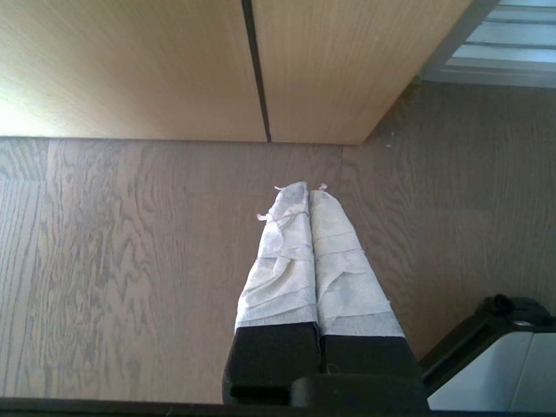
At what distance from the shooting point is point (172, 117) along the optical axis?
1.752ft

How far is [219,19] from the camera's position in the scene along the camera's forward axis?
0.303m

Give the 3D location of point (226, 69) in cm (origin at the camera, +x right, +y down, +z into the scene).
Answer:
(-5.3, -14.4, 38.8)

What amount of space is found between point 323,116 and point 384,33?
205 mm

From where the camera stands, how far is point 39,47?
35.2 centimetres

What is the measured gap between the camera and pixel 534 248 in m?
0.642

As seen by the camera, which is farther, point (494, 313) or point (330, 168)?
point (330, 168)

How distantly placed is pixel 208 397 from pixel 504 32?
760mm

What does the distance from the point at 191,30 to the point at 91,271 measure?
47.8 cm

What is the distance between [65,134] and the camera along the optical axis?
2.064 feet

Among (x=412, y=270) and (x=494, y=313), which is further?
(x=412, y=270)

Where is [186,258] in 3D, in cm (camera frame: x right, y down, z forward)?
(-15.7, 8.6, 64.1)

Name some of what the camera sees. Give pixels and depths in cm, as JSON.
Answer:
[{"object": "light wood panel", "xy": [187, 64], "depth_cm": 38.1}]

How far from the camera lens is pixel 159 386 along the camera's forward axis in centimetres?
62.0

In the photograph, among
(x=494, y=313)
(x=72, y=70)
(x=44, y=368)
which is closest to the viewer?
(x=72, y=70)

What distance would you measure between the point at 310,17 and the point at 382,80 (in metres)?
0.137

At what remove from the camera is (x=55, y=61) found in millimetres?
379

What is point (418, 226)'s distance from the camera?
2.139ft
